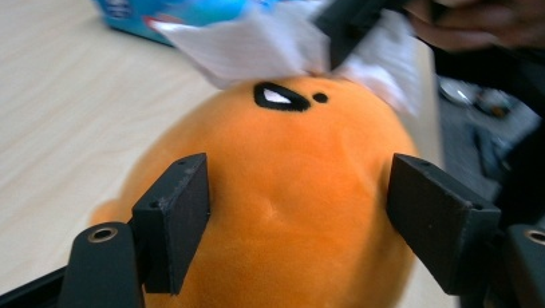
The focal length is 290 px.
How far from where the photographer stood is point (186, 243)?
77 mm

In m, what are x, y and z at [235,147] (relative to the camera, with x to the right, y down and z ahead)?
(-0.013, -0.002, 0.099)

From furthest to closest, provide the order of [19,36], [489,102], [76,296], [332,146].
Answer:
1. [489,102]
2. [19,36]
3. [332,146]
4. [76,296]

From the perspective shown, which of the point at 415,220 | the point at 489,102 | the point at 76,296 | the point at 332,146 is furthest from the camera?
the point at 489,102

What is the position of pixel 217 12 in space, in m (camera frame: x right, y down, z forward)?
(-0.050, -0.129, 0.264)

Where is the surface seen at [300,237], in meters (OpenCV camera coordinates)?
(0.009, 0.026, 0.089)

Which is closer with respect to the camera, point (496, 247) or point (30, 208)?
point (496, 247)

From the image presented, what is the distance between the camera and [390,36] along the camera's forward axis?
0.414 ft

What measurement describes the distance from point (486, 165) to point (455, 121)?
277mm

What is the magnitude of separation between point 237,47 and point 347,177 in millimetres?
60

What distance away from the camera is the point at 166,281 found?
6.8 cm

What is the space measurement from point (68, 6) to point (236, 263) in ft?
1.333

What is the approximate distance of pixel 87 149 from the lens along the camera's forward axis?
0.211 m

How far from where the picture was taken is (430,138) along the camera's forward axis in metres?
0.262

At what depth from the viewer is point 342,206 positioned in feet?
0.300

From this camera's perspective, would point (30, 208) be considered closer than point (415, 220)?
No

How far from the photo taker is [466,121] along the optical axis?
1353mm

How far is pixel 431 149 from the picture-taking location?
0.829 ft

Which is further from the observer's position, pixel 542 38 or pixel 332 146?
pixel 542 38

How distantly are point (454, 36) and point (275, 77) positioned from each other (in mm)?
123

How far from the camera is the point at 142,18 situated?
293 millimetres

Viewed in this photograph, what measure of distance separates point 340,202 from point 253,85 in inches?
2.35

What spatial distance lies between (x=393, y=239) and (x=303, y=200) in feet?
0.111
